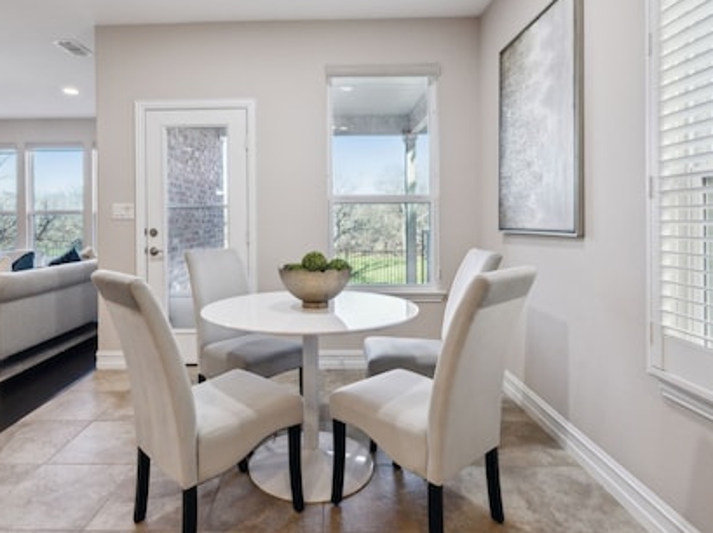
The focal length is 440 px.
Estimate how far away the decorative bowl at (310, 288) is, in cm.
198.5
